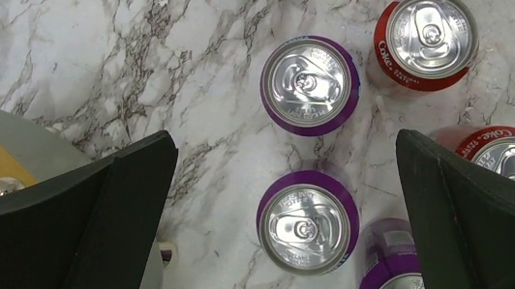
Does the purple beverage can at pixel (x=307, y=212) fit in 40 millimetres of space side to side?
No.
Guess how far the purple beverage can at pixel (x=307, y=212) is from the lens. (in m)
Estimated at 0.224 metres.
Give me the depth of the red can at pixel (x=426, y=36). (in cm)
22.5 centimetres or so.
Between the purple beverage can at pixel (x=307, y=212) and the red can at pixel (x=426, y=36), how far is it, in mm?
They're about 126 millimetres apart.
